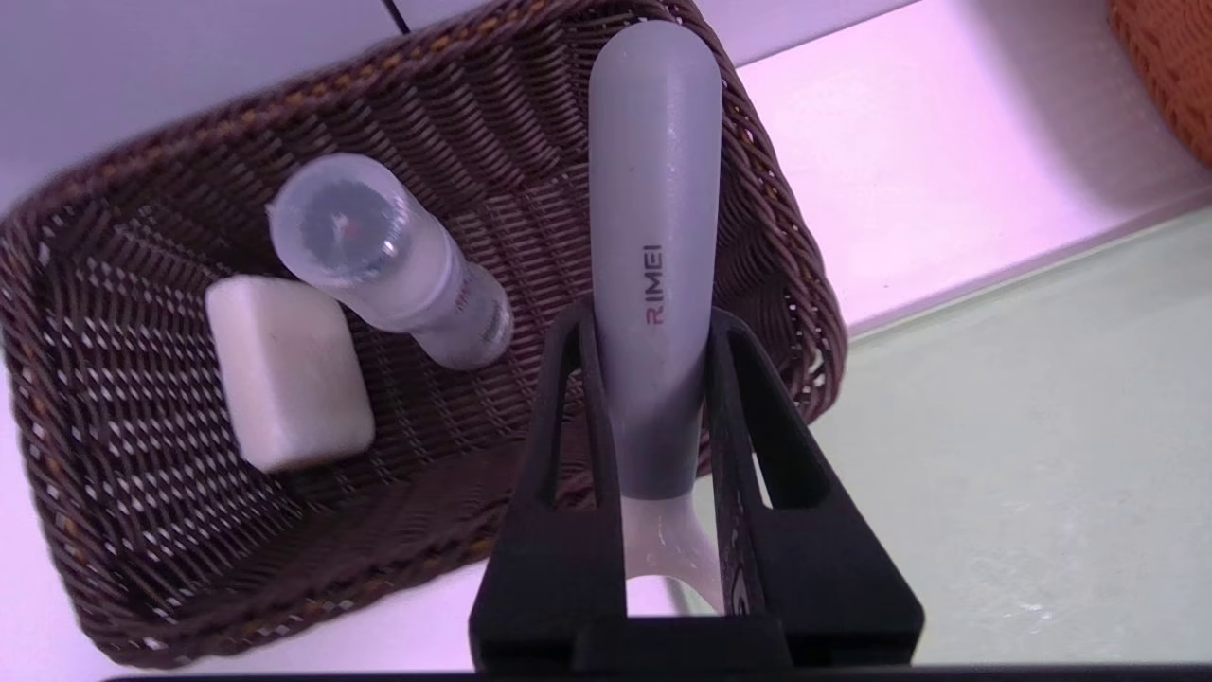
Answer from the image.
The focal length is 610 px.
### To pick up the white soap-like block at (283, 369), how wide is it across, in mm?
63

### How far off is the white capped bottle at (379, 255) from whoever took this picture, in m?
0.166

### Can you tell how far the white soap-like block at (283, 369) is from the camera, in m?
0.268

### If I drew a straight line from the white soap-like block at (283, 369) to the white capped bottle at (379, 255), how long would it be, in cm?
13.5

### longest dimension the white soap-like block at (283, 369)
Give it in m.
0.089

